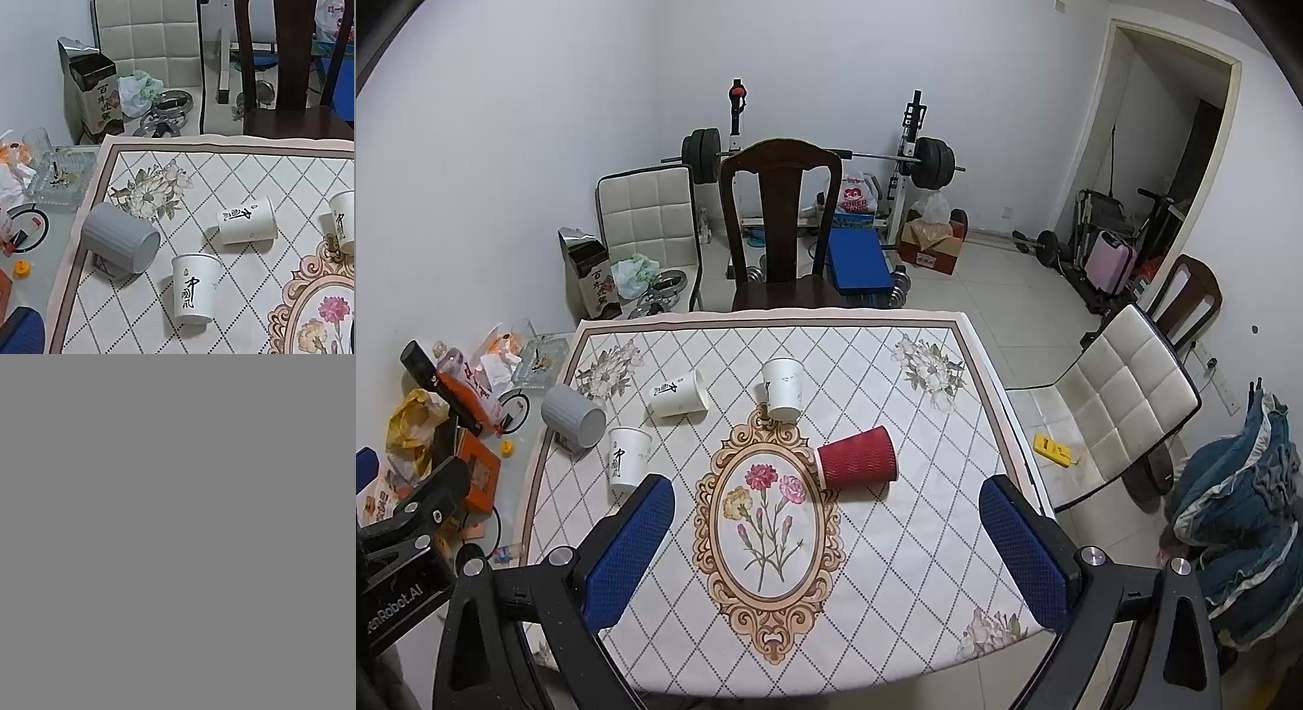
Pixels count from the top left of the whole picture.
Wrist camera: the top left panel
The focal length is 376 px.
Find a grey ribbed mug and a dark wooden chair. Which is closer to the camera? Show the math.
Grey ribbed mug: at (121, 239), depth: about 54.5 cm
Dark wooden chair: at (293, 49), depth: about 120.0 cm
Compare the depths: 54.5 < 120.0
Closer: grey ribbed mug
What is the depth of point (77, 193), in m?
0.706
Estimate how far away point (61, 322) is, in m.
0.540
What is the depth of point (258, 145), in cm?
76.3
